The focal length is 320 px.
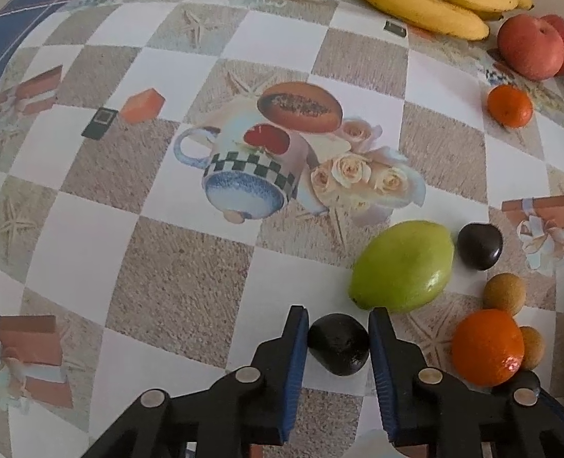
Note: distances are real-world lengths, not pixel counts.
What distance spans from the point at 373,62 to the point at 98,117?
0.200 metres

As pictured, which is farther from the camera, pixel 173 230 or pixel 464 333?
pixel 173 230

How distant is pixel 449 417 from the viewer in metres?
0.055

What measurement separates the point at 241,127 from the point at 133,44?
0.435ft

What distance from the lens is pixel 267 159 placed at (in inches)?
6.86

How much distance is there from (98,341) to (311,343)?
0.361ft

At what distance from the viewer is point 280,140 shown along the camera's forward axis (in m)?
0.179

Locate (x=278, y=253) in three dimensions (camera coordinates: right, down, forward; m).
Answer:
(-0.002, 0.012, 0.158)

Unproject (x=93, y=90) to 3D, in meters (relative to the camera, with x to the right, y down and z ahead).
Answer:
(-0.144, -0.100, 0.189)

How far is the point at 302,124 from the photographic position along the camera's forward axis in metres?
0.184

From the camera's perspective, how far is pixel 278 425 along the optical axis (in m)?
0.064

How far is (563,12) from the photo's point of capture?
21.6 cm

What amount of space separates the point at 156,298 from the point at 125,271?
0.023 m

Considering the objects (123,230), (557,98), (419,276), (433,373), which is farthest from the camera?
(557,98)

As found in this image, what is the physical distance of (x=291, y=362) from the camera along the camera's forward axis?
85 millimetres

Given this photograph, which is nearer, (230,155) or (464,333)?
(464,333)

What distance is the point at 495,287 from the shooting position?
0.456 ft

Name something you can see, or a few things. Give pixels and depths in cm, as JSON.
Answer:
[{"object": "dark avocado-like fruit", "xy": [340, 344], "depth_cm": 11.7}, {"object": "small orange", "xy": [510, 105], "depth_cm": 17.3}, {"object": "green mango", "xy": [402, 266], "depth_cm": 12.3}]
